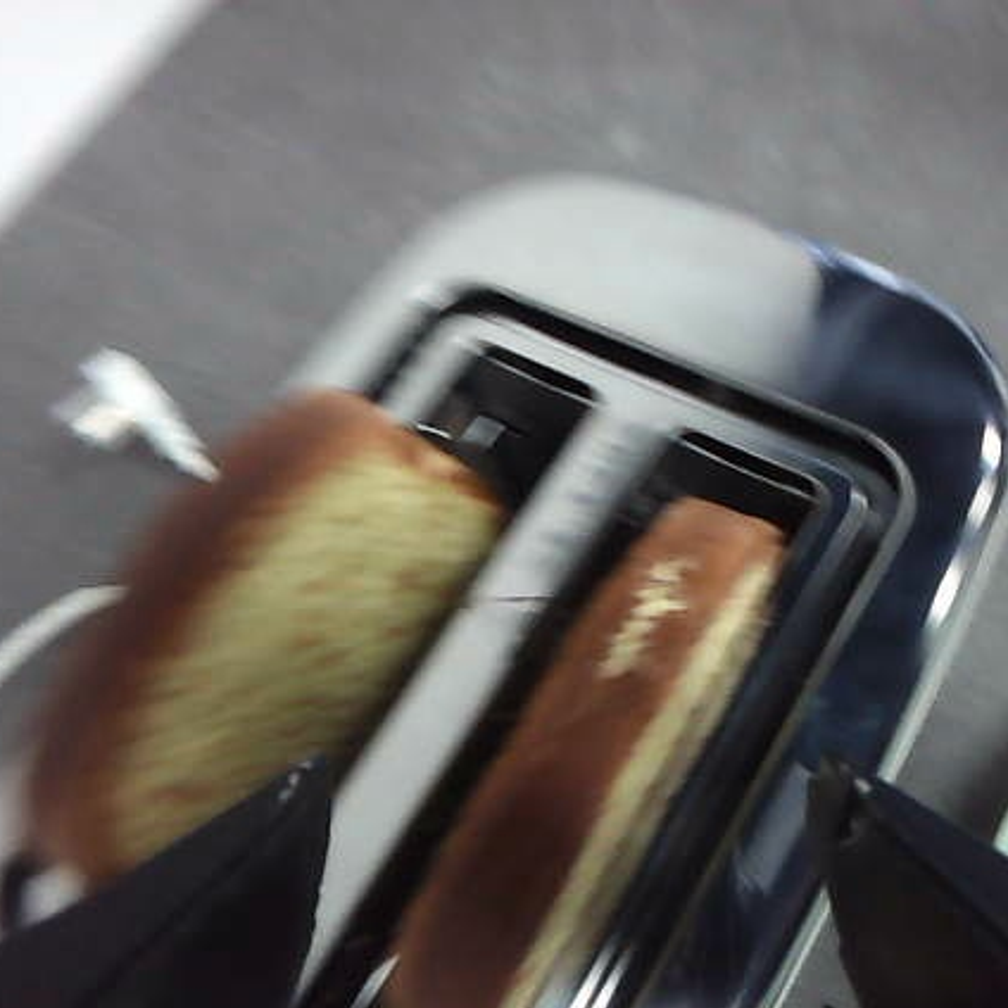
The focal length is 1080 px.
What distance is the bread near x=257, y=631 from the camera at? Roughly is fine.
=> Approximately 21 cm.
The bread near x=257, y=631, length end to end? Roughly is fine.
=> It's about 10 cm long.
